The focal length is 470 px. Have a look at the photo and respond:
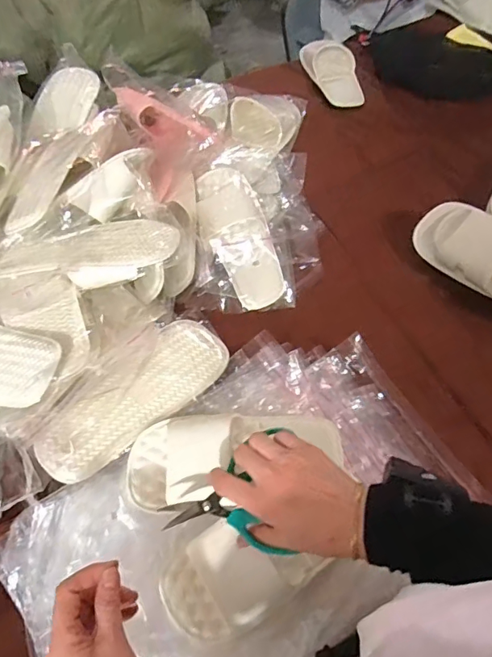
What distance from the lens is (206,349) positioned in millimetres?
632

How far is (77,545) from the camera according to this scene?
501 millimetres

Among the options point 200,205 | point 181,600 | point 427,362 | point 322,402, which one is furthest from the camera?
point 200,205

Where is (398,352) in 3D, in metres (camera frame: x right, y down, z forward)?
(0.210, 0.033, 0.651)

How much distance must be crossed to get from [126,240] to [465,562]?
481 mm

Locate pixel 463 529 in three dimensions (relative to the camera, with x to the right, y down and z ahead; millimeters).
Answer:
(163, 150, 352)

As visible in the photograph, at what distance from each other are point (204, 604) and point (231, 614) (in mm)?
39

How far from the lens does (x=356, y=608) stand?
47.0 centimetres

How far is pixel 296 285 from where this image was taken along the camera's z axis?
70.7cm

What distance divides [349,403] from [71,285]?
1.211 feet

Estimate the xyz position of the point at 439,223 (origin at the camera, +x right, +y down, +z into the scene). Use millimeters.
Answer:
(295, -159, 715)

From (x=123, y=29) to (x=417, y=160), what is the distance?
0.937 meters

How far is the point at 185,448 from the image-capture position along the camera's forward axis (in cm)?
50.4

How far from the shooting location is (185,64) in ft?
4.410

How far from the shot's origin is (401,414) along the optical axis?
1.992 feet

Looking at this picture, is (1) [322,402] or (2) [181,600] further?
(1) [322,402]

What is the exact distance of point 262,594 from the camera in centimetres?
45.4

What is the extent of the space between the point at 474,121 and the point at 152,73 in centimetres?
89.9

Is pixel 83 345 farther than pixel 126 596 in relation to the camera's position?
Yes

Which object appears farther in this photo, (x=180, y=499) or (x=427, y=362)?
(x=427, y=362)

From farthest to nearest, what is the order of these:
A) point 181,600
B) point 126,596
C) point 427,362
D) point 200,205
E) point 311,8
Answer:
point 311,8 → point 200,205 → point 427,362 → point 181,600 → point 126,596

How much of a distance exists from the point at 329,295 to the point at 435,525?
1.288 feet

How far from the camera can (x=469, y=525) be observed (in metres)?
0.352
